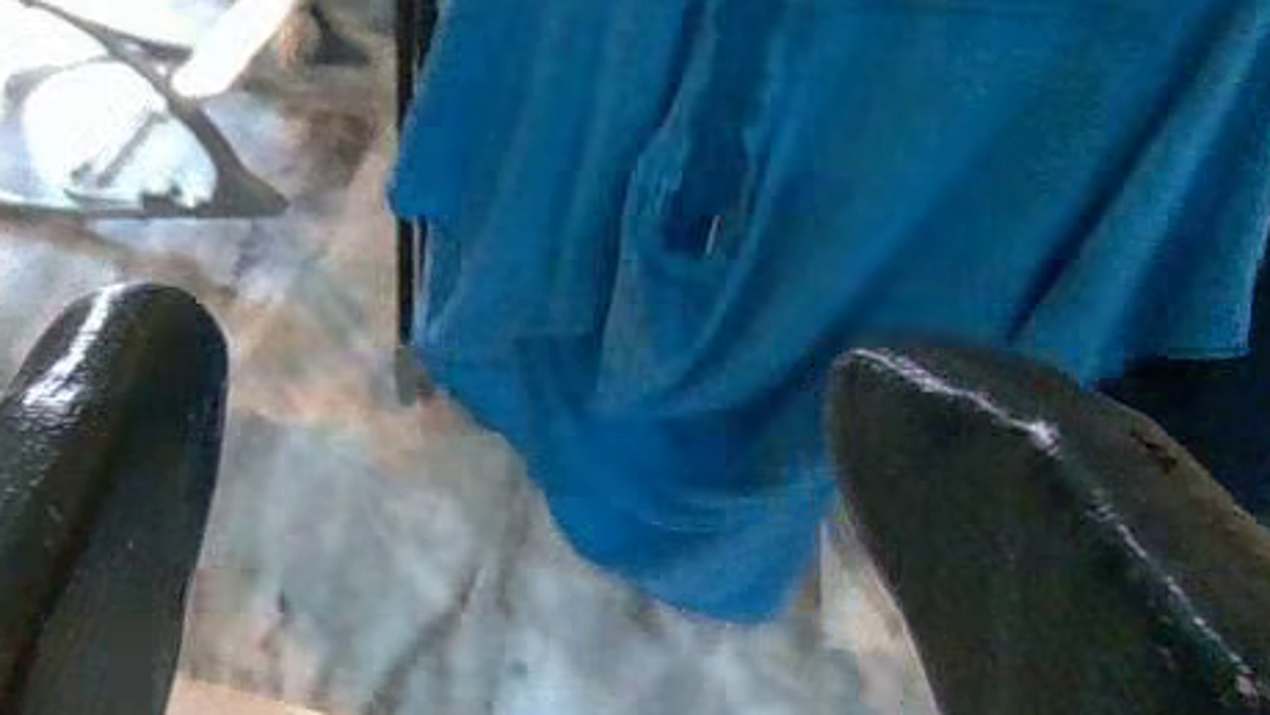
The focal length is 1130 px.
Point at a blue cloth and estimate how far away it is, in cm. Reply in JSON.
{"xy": [868, 28], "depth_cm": 48.0}
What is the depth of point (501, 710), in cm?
88.5
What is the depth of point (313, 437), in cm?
108.4
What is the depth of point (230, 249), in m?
1.282
